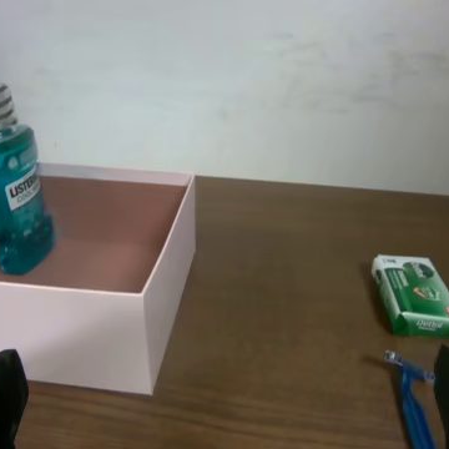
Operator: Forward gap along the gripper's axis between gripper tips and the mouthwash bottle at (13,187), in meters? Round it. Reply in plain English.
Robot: Depth-wise, along the approach, the mouthwash bottle at (13,187) lies in front of the fingers by 0.26 m.
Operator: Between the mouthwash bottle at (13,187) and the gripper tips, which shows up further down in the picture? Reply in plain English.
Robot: In the picture, the gripper tips appear further down.
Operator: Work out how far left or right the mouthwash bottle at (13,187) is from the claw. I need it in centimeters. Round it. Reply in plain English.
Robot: To line the gripper up with the mouthwash bottle at (13,187), it needs to move 18 cm left.
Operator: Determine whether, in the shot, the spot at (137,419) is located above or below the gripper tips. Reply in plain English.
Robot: The spot at (137,419) appears below the gripper tips in the shot.
